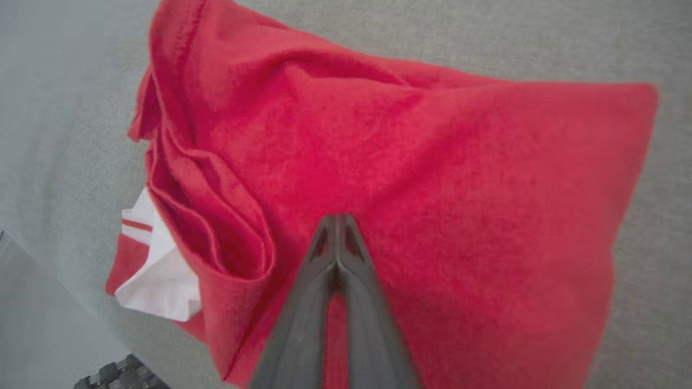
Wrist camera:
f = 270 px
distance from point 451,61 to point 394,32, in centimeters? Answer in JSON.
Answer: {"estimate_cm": 3.7}
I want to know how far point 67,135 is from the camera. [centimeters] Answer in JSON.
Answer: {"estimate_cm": 21.7}
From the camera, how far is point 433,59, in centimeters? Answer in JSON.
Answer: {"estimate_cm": 13.0}
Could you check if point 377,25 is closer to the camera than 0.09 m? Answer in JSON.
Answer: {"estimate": false}
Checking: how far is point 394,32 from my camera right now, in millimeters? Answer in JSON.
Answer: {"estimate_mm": 141}
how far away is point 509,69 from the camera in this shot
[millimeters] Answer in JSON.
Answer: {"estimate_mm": 119}
